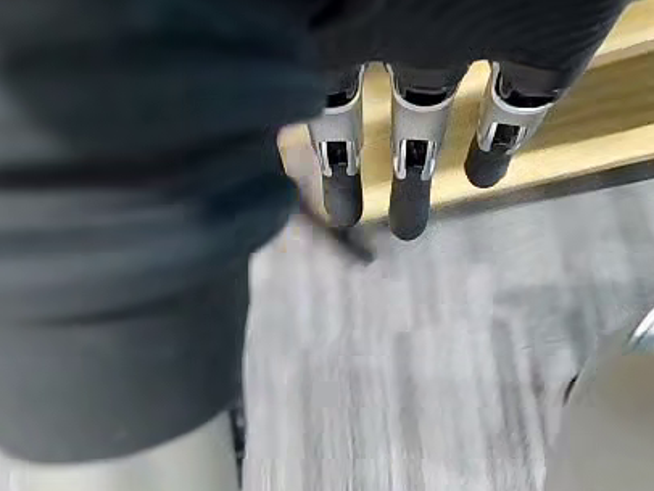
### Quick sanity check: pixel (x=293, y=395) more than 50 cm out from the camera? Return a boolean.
true

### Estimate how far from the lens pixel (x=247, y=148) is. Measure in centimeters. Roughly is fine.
6

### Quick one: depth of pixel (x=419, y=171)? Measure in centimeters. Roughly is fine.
16

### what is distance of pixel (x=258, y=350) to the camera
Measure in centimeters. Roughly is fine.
72

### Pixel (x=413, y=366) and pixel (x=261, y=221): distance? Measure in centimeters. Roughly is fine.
61

